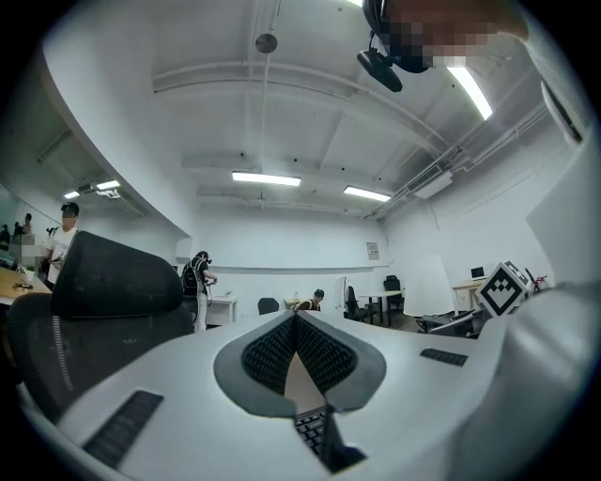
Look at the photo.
In this photo, of point (x=395, y=216) and point (x=219, y=297), the more distant one is point (x=395, y=216).
Of point (x=178, y=314) and point (x=417, y=185), the one with the larger depth is point (x=417, y=185).
Between point (x=291, y=209) and point (x=206, y=143), the one closer to the camera is point (x=206, y=143).
Point (x=347, y=125) appears at a camera distance of 2.07 m.
